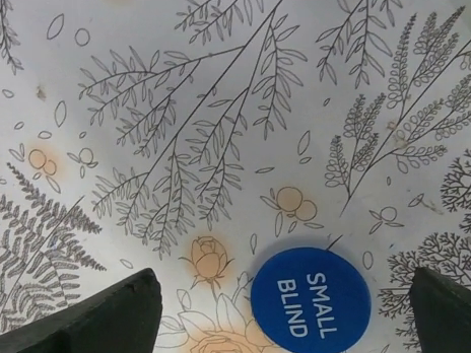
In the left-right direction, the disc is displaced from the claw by 0.009 meters right.
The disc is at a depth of 0.174 meters.
